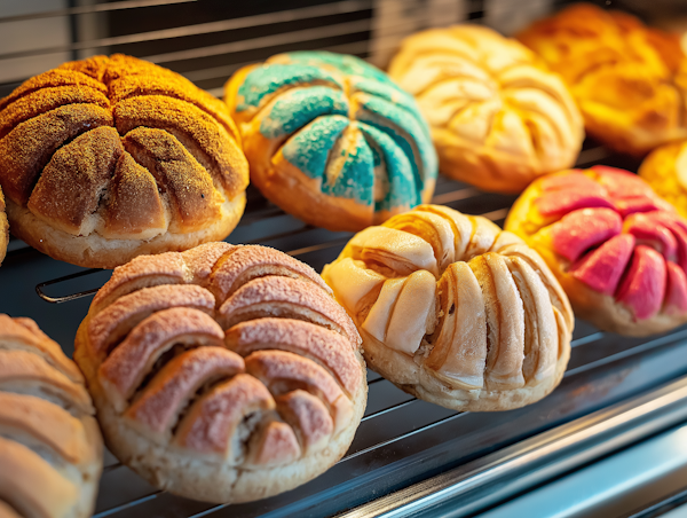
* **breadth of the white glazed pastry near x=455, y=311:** 10.7 cm
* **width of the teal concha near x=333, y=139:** 11.2 cm
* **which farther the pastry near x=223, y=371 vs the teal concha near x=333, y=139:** the teal concha
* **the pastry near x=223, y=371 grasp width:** 10.9 cm
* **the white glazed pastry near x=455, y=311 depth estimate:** 40.0 cm
